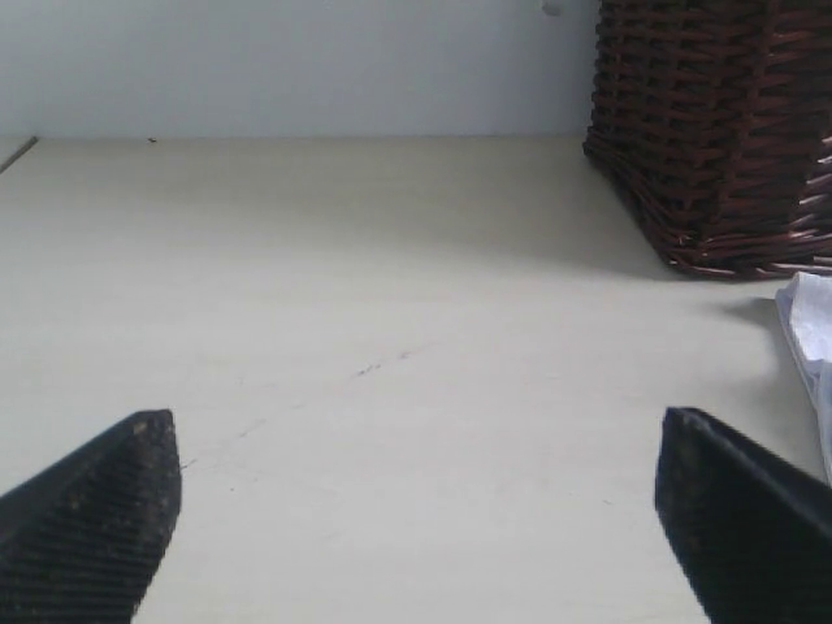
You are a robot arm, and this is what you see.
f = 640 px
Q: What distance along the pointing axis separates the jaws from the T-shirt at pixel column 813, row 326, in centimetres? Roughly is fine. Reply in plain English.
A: Counting only the direction the gripper points, the T-shirt at pixel column 813, row 326 is ahead of the jaw tips by 27 centimetres.
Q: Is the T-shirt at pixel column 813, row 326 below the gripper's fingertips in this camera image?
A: No.
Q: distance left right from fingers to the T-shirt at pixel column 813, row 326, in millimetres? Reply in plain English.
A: Measured left/right from the fingertips, the T-shirt at pixel column 813, row 326 sits 247 millimetres to the right.
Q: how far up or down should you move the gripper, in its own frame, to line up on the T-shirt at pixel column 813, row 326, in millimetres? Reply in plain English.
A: The up/down move of the end effector in its own frame that lines it up with the T-shirt at pixel column 813, row 326 is 95 millimetres down.
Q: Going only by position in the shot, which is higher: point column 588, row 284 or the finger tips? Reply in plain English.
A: Point column 588, row 284 is higher in the shot.
